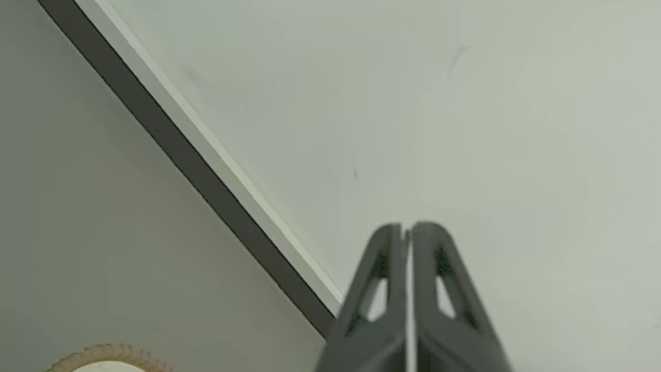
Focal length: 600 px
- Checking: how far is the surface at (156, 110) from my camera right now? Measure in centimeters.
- Approx. 71.7 centimeters
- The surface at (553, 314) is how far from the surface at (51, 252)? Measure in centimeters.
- Approx. 58.1 centimeters
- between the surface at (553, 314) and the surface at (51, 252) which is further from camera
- The surface at (553, 314)
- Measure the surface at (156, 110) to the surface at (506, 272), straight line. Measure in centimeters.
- Approx. 46.6 centimeters
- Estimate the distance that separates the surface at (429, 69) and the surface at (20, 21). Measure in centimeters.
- Approx. 43.1 centimeters
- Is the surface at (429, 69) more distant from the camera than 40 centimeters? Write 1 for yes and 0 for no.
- 1
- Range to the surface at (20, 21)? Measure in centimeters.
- Approx. 65.2 centimeters
